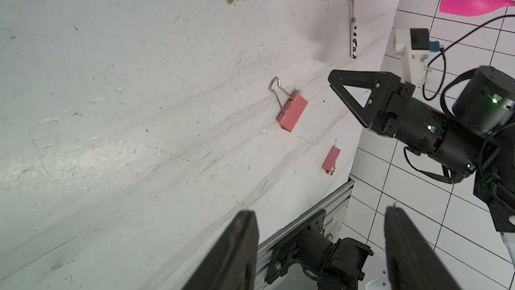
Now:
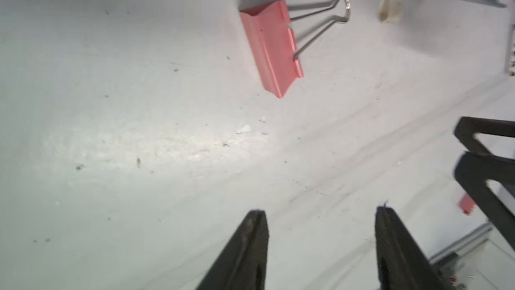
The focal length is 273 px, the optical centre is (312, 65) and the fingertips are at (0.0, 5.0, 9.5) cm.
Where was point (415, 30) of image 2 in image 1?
[267, 16]
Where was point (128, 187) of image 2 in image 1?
out of view
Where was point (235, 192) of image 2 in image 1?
[90, 162]
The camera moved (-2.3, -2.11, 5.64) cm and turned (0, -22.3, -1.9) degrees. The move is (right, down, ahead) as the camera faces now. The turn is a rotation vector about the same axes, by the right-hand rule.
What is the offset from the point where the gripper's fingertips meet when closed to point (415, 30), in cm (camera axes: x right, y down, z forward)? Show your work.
In image 1: (267, 16)
Lens distortion: small
With the camera's turn undone = (267, 16) rotated by (0, 22.3, 1.9) degrees = (376, 16)
Parallax in x = 376 - 415 = -39 px
Pixels from centre = 376 - 312 = 64 px
Depth = (focal length * move right - pixels from centre * move ahead) / parallax = (273 * (-2.3) - 64 * 5.64) / (-39) = (-627.9 - 360.96) / (-39) = -988.86 / (-39) = 25.4 cm
Right of the camera: about 9.6 cm
Down from the camera: about -3.0 cm
From the fingertips = (right, down, depth) - fingertips = (9.6, -3.0, 25.4) - (0.0, 5.0, 9.5) = (9.6, -8.0, 15.9) cm
Would the fingertips close on that exact spot? no
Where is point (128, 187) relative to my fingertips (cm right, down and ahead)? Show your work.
In image 1: out of view, so can't triangulate
Depth by eye: about 14.8 cm
Right of the camera: about -10.0 cm
Down from the camera: about 6.2 cm
From the fingertips = (right, down, depth) - fingertips = (-10.0, 6.2, 14.8) - (0.0, 5.0, 9.5) = (-10.0, 1.2, 5.3) cm
Would the fingertips close on that exact spot? no
